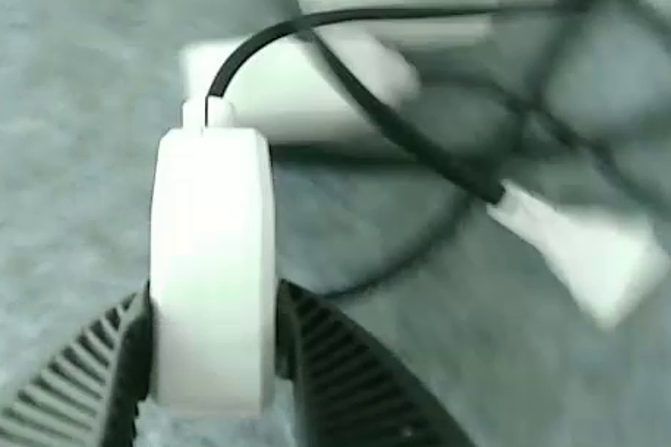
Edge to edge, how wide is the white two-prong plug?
23 mm

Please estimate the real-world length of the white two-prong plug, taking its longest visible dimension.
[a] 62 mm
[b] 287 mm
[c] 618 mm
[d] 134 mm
a

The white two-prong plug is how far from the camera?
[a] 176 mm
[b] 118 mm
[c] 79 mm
b

